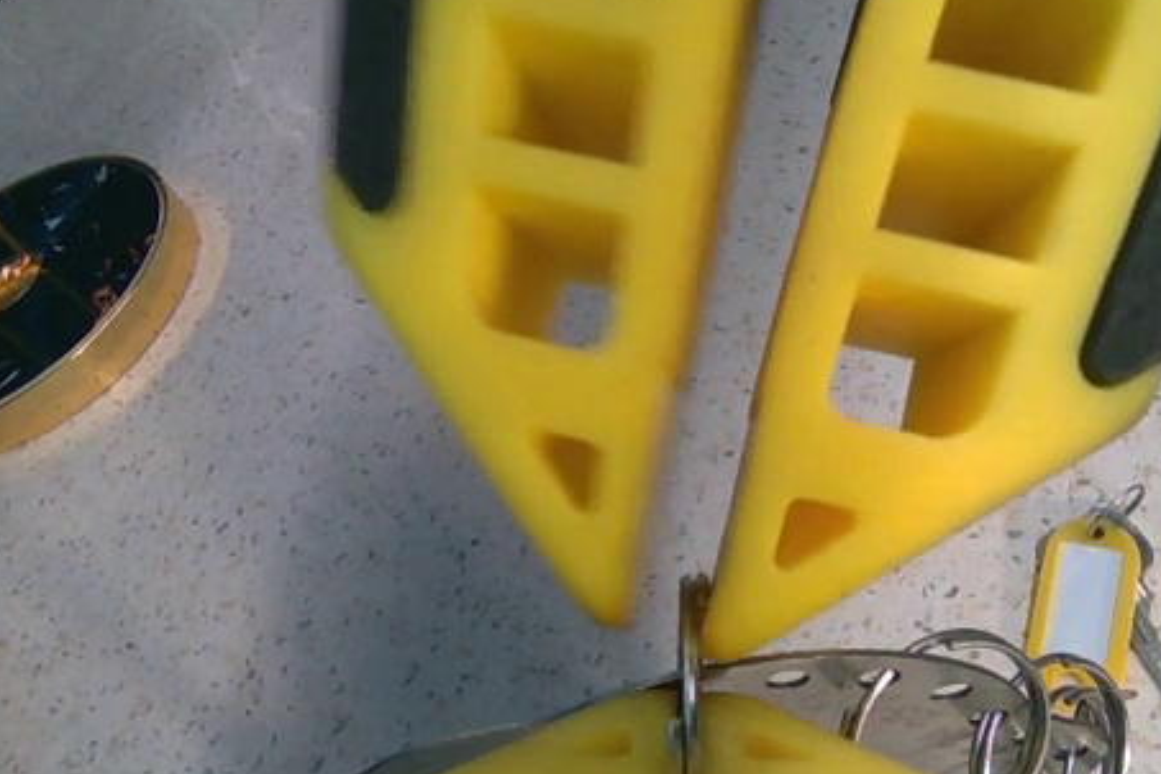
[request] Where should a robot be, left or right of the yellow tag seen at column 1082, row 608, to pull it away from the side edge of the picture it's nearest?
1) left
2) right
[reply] 1
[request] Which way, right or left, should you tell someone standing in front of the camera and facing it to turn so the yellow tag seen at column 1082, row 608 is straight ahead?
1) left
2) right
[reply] 1
